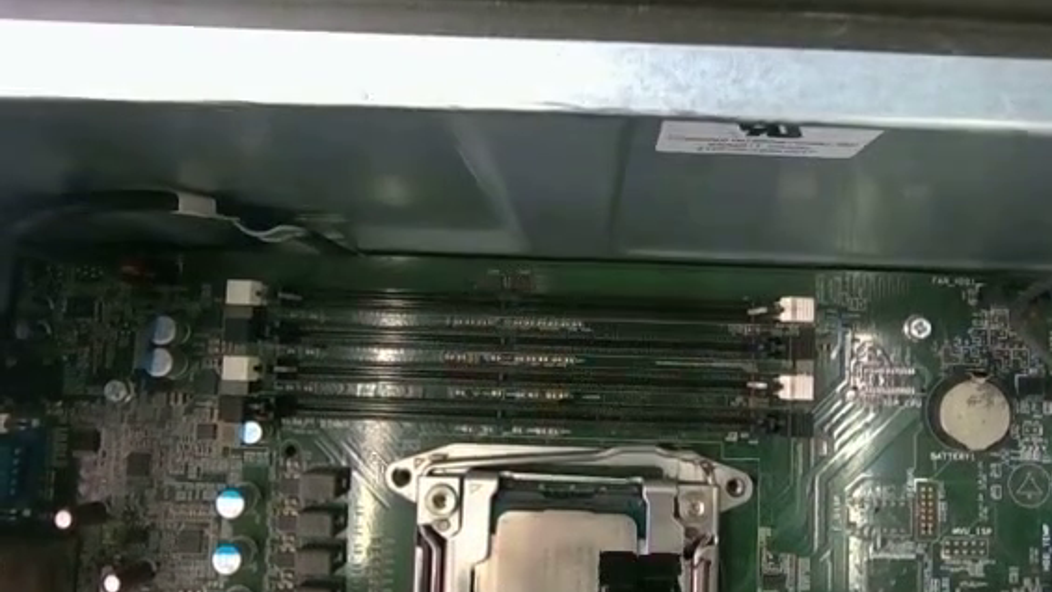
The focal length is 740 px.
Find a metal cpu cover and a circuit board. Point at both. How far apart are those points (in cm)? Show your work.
Metal cpu cover: at (518, 522), depth ≈ 19.9 cm
Circuit board: at (903, 522), depth ≈ 20.8 cm
Difference across the image ≈ 10.8 cm
Depth difference = 20.8 - 19.9 = 0.9 cm
Straight-line distance = √(difference across the image² + depth difference²) = √(10.8² + 0.9²) = 10.8 cm
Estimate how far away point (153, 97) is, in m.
0.06
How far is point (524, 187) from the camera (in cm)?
14.0
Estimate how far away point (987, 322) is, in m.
0.21
